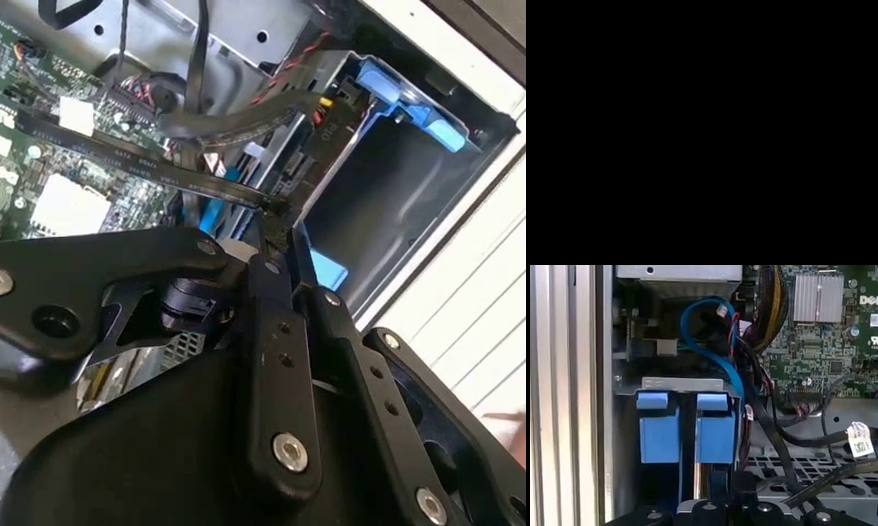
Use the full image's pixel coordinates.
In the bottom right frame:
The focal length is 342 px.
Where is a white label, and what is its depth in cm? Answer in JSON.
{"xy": [861, 440], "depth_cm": 21.1}
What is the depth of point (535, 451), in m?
0.352
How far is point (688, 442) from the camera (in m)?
0.204
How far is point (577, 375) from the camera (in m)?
0.343
